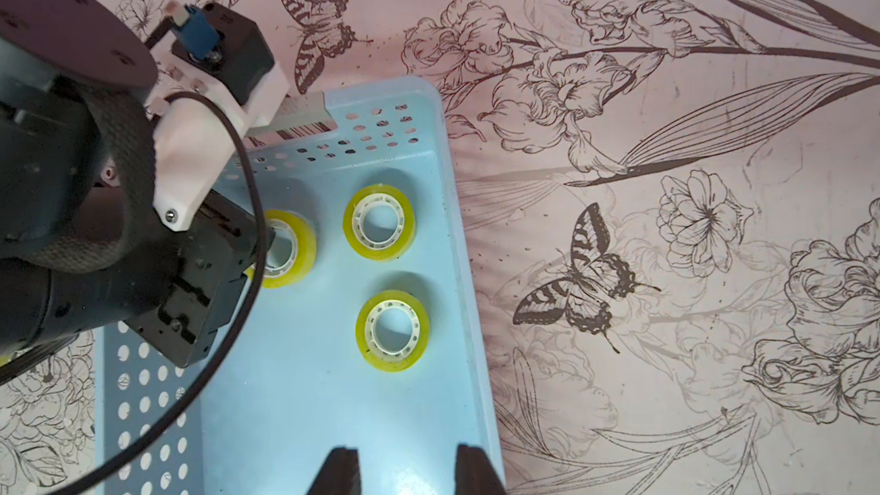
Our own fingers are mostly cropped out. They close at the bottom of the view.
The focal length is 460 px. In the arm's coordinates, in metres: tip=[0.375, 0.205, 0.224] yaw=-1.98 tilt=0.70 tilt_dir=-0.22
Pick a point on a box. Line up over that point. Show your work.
Box: pixel (302, 415)
Spot straight below the gripper: (459, 378)
Gap right in the picture ≈ -0.108 m
Gap up in the picture ≈ -0.025 m
Picture right, in the arm's axes = (cos(yaw), sin(yaw)) = (cos(-1.98), sin(-1.98)) = (-0.398, -0.917)
Picture up, in the arm's axes = (-sin(yaw), cos(yaw)) = (0.917, -0.398)
Move = gap right × picture right + gap up × picture up = -0.108 × (-0.398, -0.917) + (-0.025) × (0.917, -0.398) = (0.020, 0.109) m
Target = tip + move = (0.375, 0.205) + (0.020, 0.109) = (0.395, 0.314) m
Length of the move = √(0.020² + 0.109²) = 0.111 m
Lined up before the move (within 0.02 m)? 0.111 ≥ 0.02, so no
